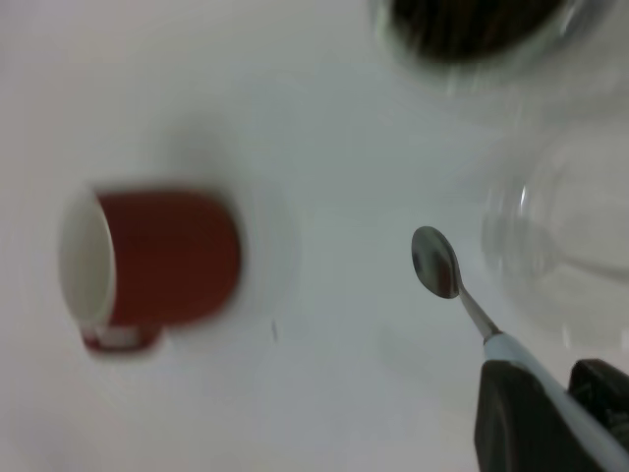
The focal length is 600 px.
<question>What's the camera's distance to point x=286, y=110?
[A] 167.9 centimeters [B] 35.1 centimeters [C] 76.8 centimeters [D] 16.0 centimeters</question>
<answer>B</answer>
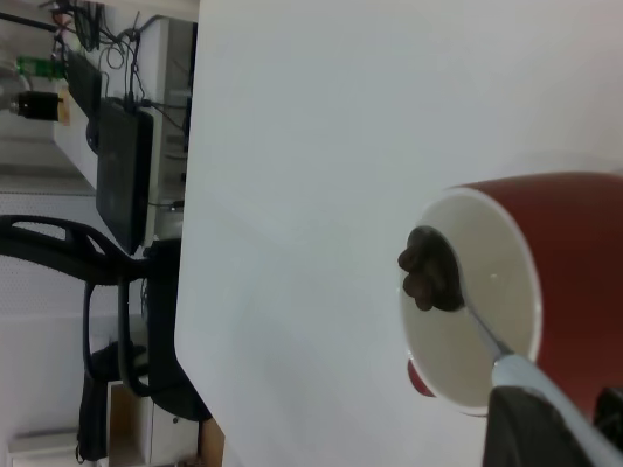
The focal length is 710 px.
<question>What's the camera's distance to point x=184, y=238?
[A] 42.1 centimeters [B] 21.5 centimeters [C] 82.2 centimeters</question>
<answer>C</answer>
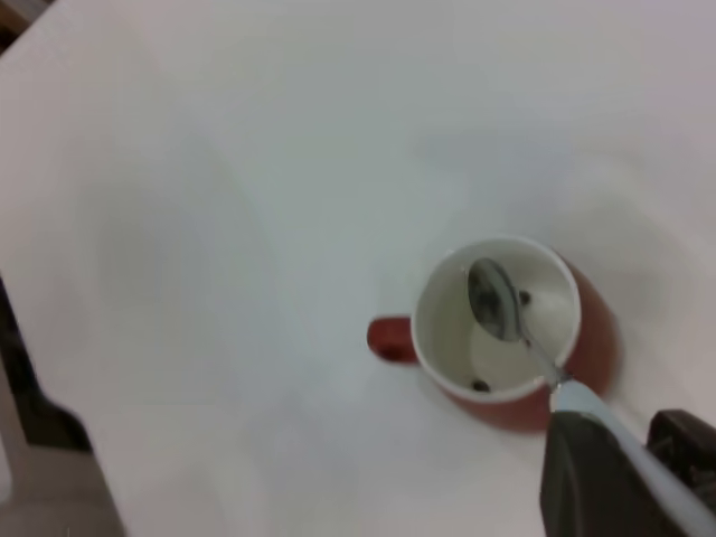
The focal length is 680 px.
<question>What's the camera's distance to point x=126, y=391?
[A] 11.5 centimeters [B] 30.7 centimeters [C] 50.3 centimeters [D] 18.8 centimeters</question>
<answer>C</answer>
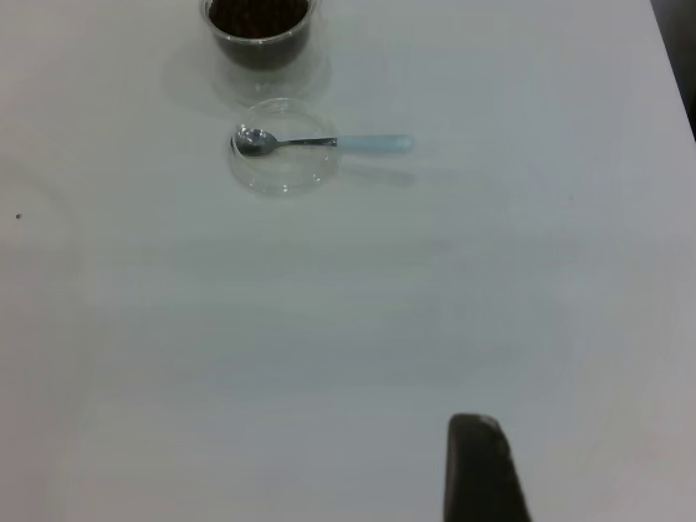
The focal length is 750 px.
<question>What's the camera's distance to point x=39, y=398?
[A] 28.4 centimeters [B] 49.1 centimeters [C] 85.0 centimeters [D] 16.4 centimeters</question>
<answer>B</answer>
